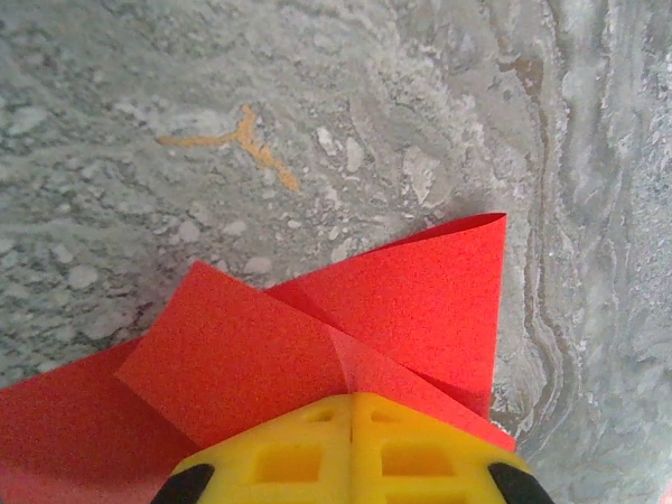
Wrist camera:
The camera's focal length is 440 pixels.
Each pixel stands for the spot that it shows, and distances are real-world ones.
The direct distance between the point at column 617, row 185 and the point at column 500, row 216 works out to 54 millimetres.
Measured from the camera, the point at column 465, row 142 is 86 millimetres away.
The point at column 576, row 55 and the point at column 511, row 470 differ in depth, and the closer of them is the point at column 511, row 470.
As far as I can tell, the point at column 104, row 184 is 55 millimetres from the camera.
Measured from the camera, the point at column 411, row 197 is 84 millimetres away.
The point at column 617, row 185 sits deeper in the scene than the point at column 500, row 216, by 28 millimetres.
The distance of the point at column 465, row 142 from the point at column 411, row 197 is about 16 millimetres.
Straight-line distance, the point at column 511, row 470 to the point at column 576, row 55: 87 millimetres.
